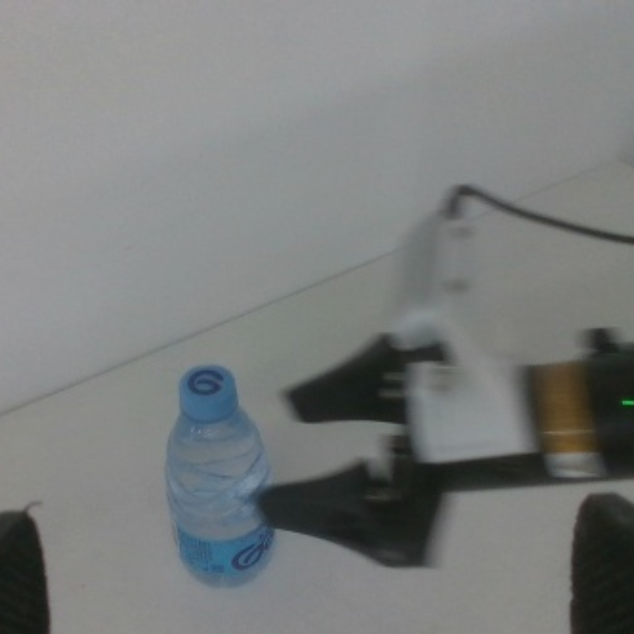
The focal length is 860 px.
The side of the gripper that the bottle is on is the left.
